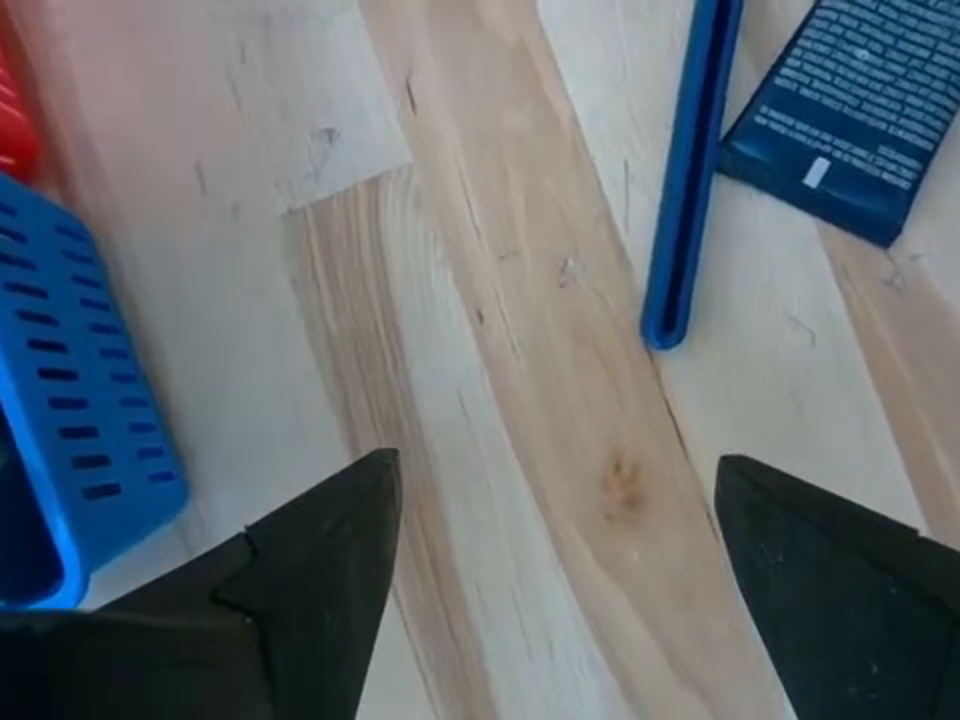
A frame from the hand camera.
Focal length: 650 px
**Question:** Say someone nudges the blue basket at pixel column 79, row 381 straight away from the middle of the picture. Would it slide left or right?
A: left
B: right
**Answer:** A

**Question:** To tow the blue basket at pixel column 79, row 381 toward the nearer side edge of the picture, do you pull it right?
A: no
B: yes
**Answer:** A

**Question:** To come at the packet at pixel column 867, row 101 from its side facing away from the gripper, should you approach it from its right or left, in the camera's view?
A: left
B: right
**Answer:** B

